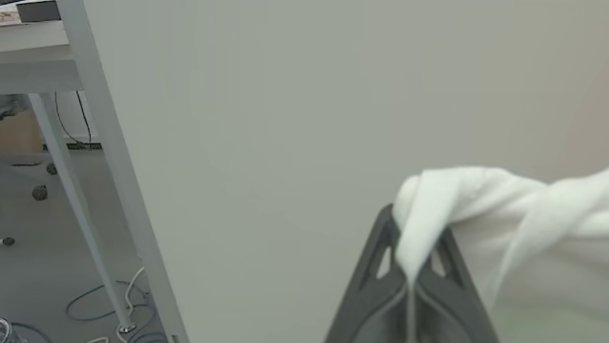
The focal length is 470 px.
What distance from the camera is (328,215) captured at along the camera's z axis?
0.443m

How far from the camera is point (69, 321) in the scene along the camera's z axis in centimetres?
132.6

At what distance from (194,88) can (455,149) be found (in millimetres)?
239

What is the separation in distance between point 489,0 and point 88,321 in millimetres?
1314

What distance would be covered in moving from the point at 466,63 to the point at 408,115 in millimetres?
61

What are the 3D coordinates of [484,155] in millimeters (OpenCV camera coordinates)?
(142, -14, 350)

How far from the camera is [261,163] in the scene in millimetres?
457

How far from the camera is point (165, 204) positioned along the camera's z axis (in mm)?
518

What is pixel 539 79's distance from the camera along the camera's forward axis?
326 millimetres

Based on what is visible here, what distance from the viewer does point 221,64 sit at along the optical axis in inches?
16.63

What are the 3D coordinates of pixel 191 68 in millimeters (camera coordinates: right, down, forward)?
(-96, -91, 435)

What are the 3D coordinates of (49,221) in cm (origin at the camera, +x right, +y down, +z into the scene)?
(-94.9, 18.9, 193.6)

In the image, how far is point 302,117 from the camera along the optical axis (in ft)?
1.366

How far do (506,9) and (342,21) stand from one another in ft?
0.408

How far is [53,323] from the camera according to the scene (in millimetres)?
1319

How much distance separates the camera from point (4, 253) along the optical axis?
1.749m
